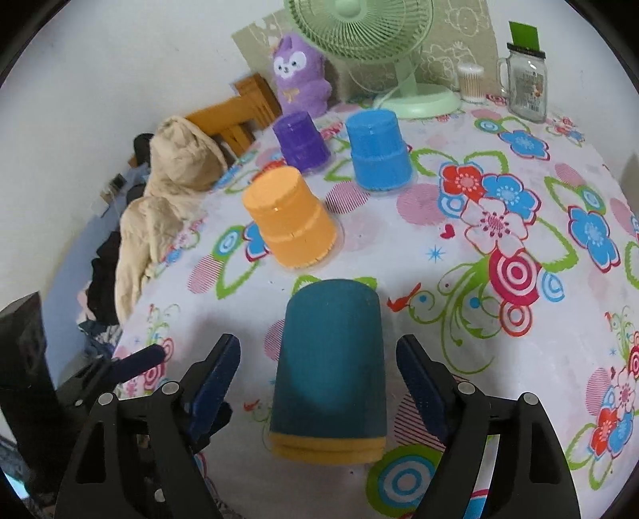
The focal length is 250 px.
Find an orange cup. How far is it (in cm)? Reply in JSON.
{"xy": [290, 218], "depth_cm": 18.8}
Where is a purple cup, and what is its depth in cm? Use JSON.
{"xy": [302, 142], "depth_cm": 28.8}
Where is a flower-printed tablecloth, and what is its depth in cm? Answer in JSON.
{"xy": [499, 224], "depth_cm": 17.7}
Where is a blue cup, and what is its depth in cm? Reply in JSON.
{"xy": [378, 150], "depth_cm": 21.0}
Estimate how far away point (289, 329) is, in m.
0.144
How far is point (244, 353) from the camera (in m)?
0.206
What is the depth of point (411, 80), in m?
0.314
